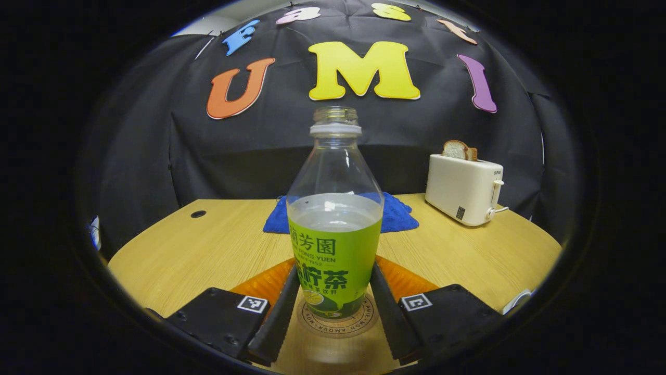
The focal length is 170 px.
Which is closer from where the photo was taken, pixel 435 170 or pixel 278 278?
pixel 278 278

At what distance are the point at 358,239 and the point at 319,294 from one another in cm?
5.8

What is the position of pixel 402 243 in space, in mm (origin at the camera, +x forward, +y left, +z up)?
(248, -119, -103)

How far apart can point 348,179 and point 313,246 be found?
43 mm

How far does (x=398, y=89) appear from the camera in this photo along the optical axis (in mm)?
364

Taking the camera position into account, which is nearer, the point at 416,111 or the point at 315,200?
the point at 315,200

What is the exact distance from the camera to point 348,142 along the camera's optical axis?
8.8cm

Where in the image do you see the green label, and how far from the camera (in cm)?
[350,255], 8.1 cm

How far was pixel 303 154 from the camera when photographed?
43.6cm

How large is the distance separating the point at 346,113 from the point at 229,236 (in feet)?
1.063

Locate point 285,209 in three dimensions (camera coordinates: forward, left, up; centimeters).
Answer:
(37.2, 10.9, -5.3)

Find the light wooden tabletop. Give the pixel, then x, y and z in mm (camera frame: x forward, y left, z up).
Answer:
[208,250], at (216, 226, -125)

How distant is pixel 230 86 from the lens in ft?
1.299

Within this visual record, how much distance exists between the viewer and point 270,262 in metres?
0.210

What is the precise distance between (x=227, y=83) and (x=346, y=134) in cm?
66.0

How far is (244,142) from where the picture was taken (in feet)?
1.423

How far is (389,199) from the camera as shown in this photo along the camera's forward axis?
42.1 cm

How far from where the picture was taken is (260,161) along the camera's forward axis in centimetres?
45.1

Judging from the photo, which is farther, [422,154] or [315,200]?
[422,154]
